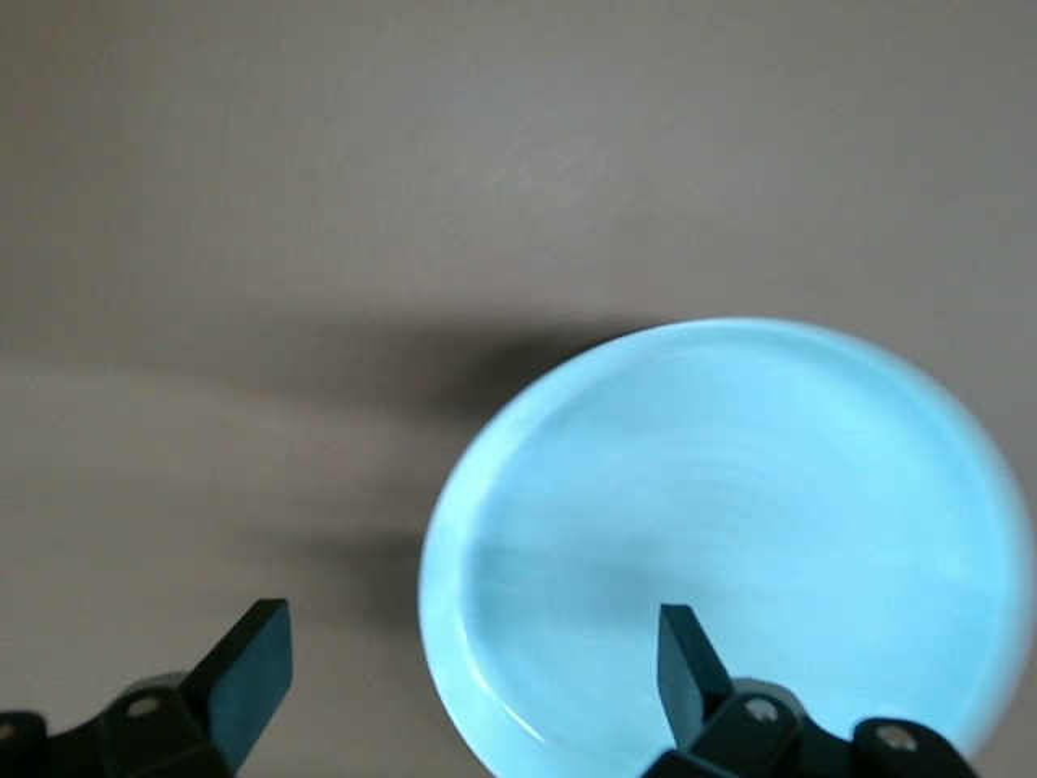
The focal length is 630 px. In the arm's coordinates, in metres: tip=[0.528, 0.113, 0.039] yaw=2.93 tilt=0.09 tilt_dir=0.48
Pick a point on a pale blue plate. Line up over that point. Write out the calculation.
Pale blue plate: at (729, 550)
Spot straight below the gripper: (498, 545)
Gap right in the image ~ 0.077 m
Gap up in the image ~ -0.002 m
Image right, in the arm's axes = (cos(yaw), sin(yaw)) = (cos(2.93), sin(2.93)) = (-0.978, 0.210)
Image up, in the arm's axes = (-sin(yaw), cos(yaw)) = (-0.210, -0.978)
Move = gap right * image right + gap up * image up = 0.077 * (-0.978, 0.210) + (-0.002) * (-0.210, -0.978) = (-0.075, 0.018) m
Goal = tip + move = (0.528, 0.113) + (-0.075, 0.018) = (0.453, 0.131) m
Length of the move = sqrt((-0.075)**2 + 0.018**2) = 0.077 m
Lined up before moving (within 0.02 m)? 0.077 >= 0.02, so no
